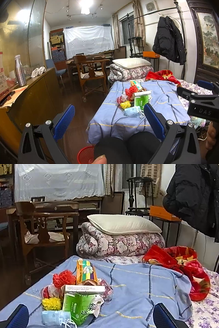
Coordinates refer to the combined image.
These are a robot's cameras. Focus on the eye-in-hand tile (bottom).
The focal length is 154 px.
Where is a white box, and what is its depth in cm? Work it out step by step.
Pixel: (85, 289)
Opposite edges: (65, 288), (105, 290)
Span in pixels = sqrt((105 - 65)**2 + (290 - 288)**2) = 40 px
Actual span ~ 10.2 cm
Distance from the camera = focal length * actual span / span in pixels = 154 * 10.2 / 40 = 39.3 cm
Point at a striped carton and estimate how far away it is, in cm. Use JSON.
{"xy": [86, 270], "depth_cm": 45.3}
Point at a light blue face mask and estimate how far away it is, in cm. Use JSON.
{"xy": [55, 317], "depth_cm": 34.0}
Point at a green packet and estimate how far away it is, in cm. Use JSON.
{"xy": [80, 307], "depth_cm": 34.8}
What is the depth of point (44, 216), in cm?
113.9
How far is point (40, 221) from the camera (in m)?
1.168
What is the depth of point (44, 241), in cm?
128.1
